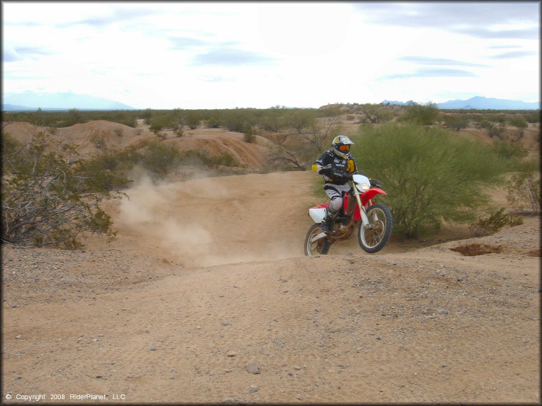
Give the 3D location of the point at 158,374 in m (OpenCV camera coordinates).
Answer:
(-1.17, 1.79, 4.84)

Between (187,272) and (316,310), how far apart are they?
146 inches

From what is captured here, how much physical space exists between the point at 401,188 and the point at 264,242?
4318 mm

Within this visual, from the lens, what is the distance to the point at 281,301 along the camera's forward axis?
642 cm

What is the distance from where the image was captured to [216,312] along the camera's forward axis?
20.6ft

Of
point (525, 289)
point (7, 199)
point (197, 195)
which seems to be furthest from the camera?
point (197, 195)

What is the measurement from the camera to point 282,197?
17156 millimetres

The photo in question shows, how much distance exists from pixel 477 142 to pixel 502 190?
3.29 meters

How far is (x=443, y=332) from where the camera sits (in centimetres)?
539

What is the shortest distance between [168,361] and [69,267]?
12.5 feet

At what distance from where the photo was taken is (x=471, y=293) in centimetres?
627

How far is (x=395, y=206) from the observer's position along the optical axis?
12.5 m

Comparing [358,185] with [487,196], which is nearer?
[358,185]

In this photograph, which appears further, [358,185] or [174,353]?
[358,185]

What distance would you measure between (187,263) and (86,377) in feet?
22.6

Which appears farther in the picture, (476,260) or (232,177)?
(232,177)

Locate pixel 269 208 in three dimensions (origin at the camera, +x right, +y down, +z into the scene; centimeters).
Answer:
(-7, 20, 1639)

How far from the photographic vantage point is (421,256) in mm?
8180

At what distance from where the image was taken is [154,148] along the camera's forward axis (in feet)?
70.5

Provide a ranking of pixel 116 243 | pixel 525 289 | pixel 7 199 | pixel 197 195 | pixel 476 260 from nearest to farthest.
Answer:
pixel 525 289 → pixel 476 260 → pixel 7 199 → pixel 116 243 → pixel 197 195

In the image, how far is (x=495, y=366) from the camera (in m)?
4.71

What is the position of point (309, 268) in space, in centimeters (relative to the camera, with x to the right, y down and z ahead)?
(60, 103, 730)

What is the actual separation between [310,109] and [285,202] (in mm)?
21547
